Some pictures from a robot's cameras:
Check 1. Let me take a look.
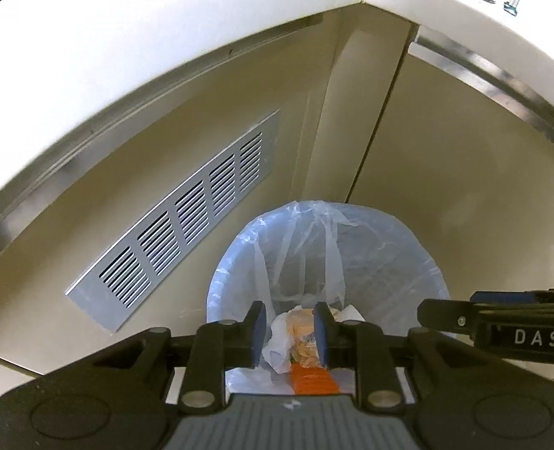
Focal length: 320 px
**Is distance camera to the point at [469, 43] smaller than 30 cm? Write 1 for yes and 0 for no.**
1

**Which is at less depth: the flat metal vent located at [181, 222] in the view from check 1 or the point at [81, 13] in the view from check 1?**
the point at [81, 13] in the view from check 1

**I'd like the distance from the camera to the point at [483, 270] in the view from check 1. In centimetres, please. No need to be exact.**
36 cm

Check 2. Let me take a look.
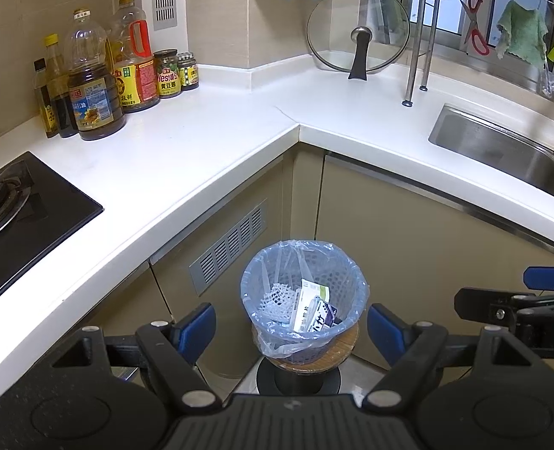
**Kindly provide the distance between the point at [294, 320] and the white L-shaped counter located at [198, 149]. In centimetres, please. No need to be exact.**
38 cm

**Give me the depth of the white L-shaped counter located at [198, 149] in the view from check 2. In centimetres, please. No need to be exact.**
52 cm

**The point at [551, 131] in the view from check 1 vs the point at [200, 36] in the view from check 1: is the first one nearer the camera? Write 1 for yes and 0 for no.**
0

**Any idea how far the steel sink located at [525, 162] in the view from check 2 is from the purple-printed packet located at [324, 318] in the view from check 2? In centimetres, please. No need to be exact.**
77 cm

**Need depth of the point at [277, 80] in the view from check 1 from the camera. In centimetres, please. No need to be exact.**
24 cm

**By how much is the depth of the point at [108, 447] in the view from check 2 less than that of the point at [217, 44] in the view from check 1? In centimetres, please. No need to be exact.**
9 cm

